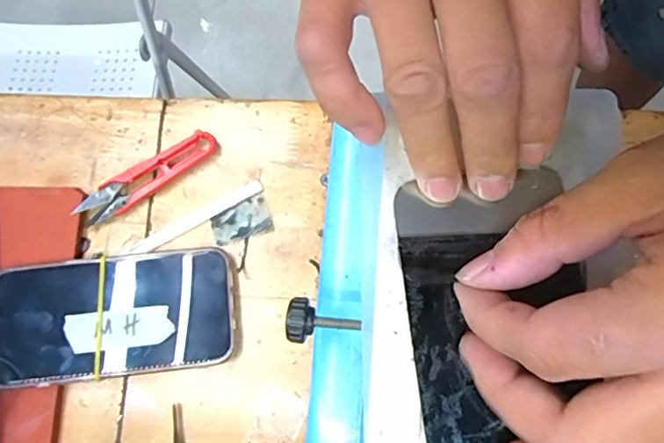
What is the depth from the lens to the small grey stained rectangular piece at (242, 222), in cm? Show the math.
Edge pixels: (212, 230), (269, 211)
Actual size across the view ≈ 4.1 cm
Apparent size = √((269 − 212)² + (230 − 211)²) = 60 px
Focal length ≈ 500 px
Distance = focal length × actual size / apparent size = 500 × 4.1 / 60 = 34.2 cm
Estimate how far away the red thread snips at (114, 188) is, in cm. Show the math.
Edge pixels: (75, 214), (207, 131)
Actual size across the view ≈ 10.5 cm
Apparent size = √((207 − 75)² + (214 − 131)²) = 156 px
Distance = focal length × actual size / apparent size = 500 × 10.5 / 156 = 33.7 cm
